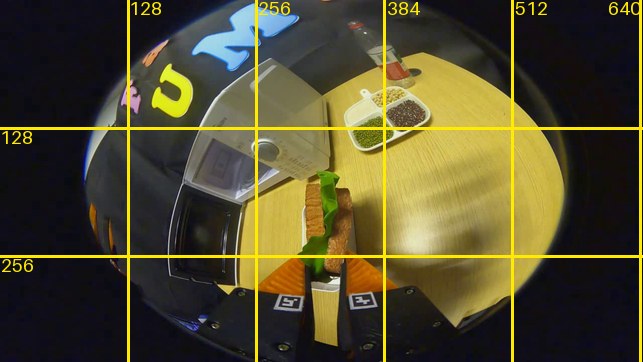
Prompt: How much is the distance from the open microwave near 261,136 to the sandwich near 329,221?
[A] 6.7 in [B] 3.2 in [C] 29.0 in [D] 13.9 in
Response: A

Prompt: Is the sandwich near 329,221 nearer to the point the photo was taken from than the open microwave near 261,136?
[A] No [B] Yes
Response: B

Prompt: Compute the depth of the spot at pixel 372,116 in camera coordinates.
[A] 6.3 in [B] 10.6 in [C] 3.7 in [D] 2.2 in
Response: B

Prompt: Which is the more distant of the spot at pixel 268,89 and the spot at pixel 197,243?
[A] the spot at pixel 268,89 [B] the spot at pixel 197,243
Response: B

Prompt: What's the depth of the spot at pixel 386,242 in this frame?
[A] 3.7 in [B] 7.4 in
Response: B

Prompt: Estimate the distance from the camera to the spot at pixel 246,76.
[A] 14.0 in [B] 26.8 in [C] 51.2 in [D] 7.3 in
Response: D

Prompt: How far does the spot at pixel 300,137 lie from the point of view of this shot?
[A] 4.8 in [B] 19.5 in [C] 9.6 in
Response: C

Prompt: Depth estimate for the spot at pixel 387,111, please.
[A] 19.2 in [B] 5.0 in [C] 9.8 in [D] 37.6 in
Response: C

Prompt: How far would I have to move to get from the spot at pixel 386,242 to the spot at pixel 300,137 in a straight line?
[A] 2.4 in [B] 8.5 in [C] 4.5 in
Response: B

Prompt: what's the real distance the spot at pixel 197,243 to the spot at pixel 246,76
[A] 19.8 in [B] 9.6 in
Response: A

